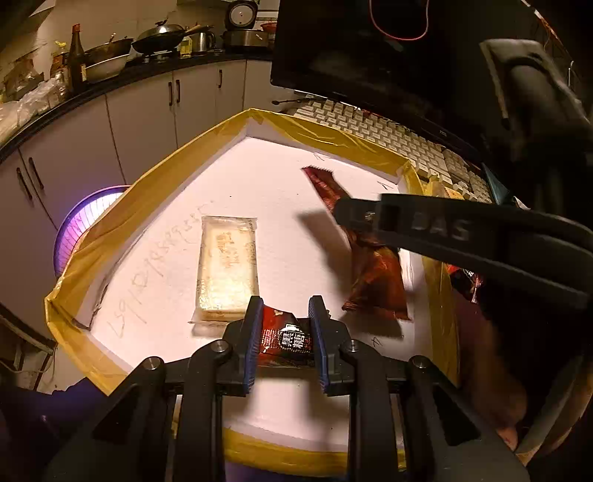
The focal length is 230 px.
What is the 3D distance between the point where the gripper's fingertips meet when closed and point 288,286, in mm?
25

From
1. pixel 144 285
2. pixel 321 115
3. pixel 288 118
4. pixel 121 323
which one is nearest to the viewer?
pixel 121 323

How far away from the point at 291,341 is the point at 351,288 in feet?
0.24

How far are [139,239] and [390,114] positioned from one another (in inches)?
17.86

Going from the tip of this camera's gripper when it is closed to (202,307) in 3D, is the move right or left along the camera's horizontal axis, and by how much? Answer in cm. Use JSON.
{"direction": "left", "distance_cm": 4.7}

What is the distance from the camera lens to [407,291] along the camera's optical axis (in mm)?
167

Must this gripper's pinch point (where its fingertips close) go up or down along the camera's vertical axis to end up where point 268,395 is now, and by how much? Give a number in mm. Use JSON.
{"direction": "down", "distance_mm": 48}

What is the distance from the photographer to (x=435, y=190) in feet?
0.66

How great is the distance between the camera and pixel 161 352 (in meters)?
0.11

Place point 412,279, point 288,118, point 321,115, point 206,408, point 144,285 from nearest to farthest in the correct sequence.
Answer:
point 206,408
point 144,285
point 412,279
point 288,118
point 321,115

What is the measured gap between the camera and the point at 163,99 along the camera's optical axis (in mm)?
799

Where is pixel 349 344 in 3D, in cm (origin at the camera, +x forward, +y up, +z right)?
(7.8, -3.8, 2.4)

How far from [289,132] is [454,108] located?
335 millimetres

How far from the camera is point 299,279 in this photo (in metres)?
0.16

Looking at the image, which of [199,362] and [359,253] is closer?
[199,362]

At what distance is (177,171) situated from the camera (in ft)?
0.59

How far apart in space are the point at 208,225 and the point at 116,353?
0.11 metres

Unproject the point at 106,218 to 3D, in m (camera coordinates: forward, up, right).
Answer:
(0.114, 0.016, -0.116)

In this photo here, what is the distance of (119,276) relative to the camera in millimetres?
131

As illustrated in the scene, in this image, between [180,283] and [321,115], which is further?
[321,115]

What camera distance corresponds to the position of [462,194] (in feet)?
0.97

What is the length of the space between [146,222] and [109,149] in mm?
840

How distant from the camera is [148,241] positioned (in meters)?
0.15

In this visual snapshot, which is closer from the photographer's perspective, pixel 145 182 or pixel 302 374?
pixel 302 374

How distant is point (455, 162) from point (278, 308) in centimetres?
43.8

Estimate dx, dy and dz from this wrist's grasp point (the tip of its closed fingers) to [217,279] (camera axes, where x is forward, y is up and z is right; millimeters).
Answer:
(3, 13, -41)

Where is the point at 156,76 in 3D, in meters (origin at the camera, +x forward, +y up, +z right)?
(0.681, 0.730, -0.568)
